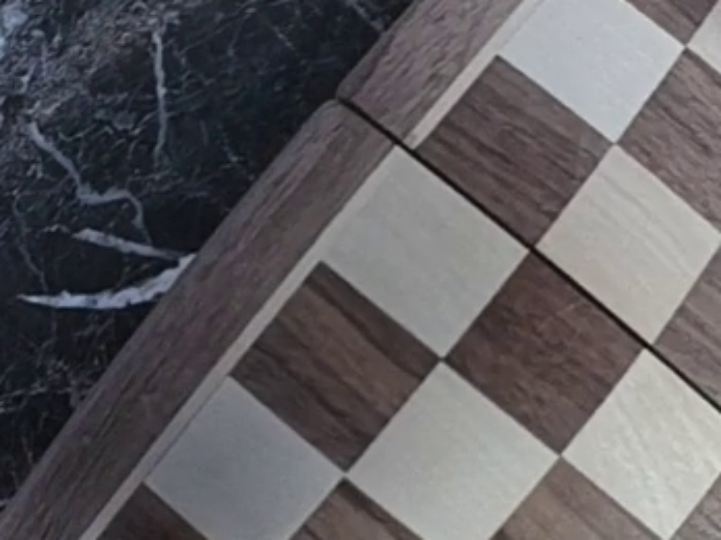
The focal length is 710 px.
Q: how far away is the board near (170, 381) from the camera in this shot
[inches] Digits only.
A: 5.5
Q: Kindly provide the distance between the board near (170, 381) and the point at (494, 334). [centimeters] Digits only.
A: 6.6
